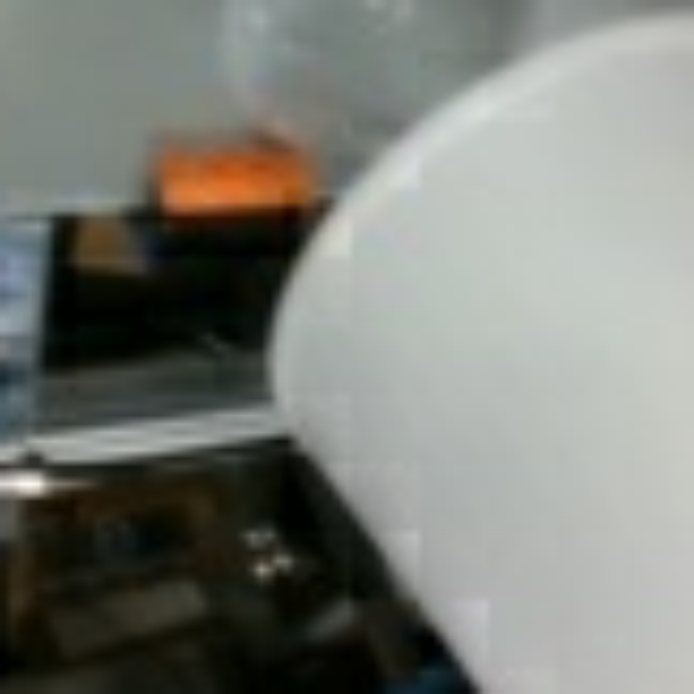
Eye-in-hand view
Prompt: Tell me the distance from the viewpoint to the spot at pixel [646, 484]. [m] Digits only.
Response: 0.264

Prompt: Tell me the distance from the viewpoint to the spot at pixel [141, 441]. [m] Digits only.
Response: 0.809

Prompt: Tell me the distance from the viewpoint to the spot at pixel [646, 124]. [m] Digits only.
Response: 0.300

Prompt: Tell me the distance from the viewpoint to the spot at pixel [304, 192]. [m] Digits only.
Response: 0.502

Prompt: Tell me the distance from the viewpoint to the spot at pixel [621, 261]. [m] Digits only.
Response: 0.285

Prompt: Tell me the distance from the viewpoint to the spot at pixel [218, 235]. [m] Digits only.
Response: 0.500

